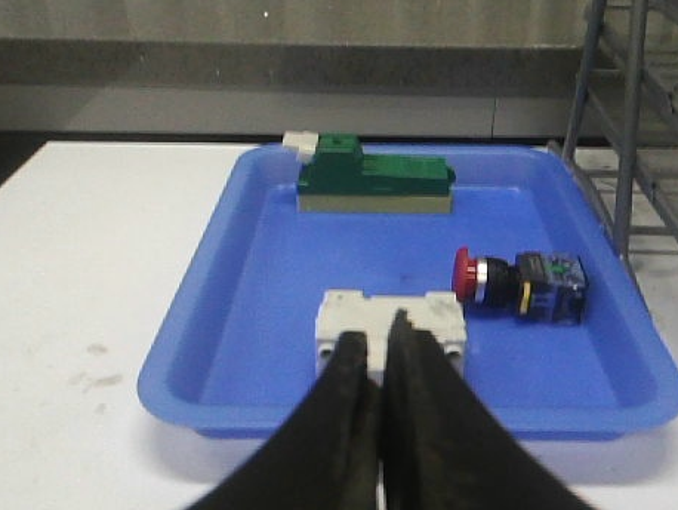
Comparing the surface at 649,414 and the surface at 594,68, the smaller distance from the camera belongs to the surface at 649,414.
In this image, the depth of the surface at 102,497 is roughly 33.4cm.
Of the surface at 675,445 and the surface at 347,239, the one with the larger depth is the surface at 347,239.
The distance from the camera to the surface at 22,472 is 34.8cm.
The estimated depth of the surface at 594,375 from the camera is 38.8cm.
